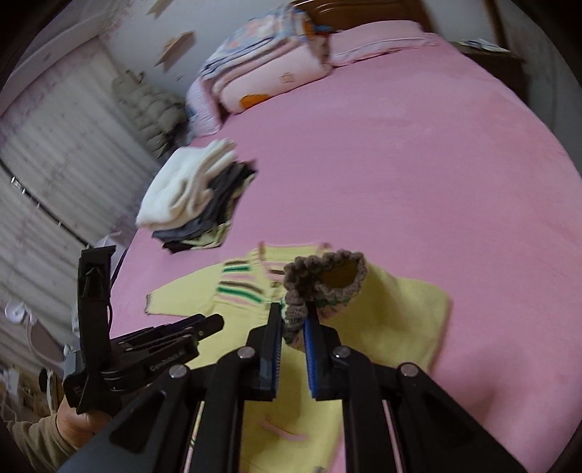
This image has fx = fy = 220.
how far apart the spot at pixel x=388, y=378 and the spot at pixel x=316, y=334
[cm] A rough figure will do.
4 cm.

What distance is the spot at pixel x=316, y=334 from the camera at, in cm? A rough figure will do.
9 cm.

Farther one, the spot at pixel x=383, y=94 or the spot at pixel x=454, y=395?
The spot at pixel x=383, y=94.

